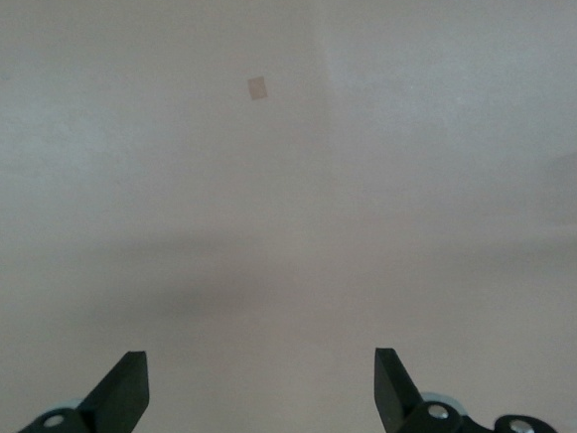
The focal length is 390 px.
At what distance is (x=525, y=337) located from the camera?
58.5 centimetres

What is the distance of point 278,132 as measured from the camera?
1.807 feet

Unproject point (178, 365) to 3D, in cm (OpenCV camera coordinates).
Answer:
(-17.5, 23.7, 60.9)

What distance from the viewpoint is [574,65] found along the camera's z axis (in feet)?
1.721

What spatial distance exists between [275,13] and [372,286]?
41.6 centimetres

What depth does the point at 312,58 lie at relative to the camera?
1.751 ft

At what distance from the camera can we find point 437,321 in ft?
1.920

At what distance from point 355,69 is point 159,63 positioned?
277mm

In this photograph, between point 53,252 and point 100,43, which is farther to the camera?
point 53,252

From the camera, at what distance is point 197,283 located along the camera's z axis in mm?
588

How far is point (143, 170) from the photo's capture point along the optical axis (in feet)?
1.853

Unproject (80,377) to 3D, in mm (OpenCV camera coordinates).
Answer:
(-335, 261, 618)

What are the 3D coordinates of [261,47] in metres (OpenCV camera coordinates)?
(-0.038, -0.237, 0.534)

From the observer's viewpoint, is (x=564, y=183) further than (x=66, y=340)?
No

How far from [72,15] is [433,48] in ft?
1.672

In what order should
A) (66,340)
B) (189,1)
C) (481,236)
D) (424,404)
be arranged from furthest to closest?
1. (66,340)
2. (481,236)
3. (189,1)
4. (424,404)

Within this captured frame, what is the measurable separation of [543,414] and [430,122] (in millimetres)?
488

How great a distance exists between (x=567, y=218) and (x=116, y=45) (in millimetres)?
696

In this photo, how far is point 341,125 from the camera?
547mm

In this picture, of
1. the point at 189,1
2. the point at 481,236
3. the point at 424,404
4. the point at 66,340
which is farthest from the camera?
the point at 66,340

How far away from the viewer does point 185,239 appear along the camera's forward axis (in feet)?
1.898

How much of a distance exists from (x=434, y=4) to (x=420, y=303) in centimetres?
42.5

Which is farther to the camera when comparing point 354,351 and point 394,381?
point 354,351
